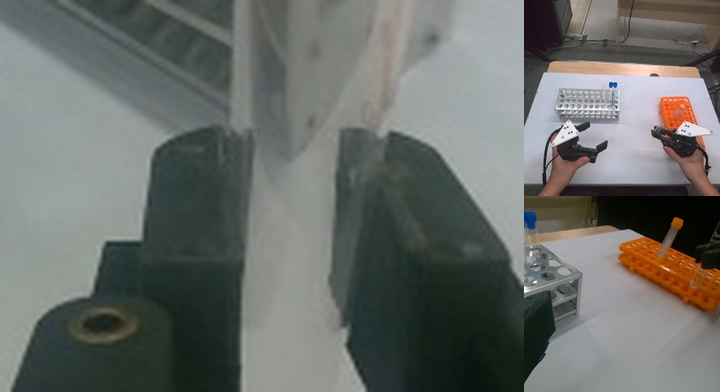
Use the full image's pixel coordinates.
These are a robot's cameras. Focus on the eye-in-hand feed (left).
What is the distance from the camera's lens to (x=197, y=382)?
0.262ft

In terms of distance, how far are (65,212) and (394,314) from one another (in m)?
0.21

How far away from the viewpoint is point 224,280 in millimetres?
78

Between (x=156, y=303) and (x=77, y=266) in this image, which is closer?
(x=156, y=303)

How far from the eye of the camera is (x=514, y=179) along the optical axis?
11.03 inches

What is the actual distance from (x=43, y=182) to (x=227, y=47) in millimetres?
82

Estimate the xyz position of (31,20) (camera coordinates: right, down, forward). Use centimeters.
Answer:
(-10.6, -8.0, 37.2)

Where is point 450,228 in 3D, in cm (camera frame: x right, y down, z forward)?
(1.9, 0.3, 8.2)

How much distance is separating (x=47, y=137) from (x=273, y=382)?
234mm

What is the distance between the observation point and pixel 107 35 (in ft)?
1.18

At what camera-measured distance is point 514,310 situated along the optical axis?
0.253 ft

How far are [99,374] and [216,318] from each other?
0.051 ft

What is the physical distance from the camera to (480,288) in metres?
0.08

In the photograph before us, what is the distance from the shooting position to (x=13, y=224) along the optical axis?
279 millimetres

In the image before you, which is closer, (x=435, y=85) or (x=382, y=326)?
(x=382, y=326)

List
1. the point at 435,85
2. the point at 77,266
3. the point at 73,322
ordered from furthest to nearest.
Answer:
the point at 435,85, the point at 77,266, the point at 73,322

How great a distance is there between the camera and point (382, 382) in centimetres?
8.6
